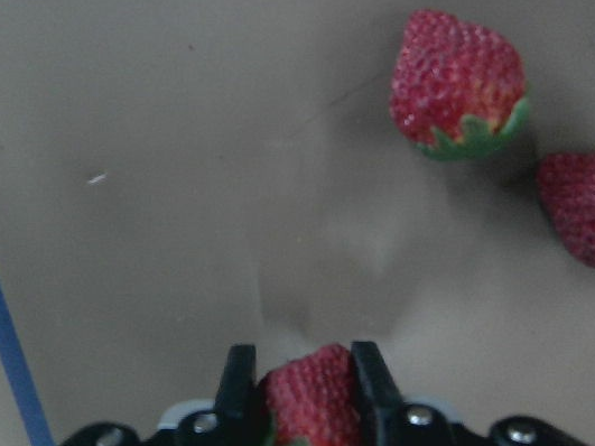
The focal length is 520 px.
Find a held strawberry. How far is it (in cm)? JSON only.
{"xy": [315, 419], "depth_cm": 13.1}
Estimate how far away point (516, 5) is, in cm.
13.4
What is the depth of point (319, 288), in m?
0.164
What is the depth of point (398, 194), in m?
0.152
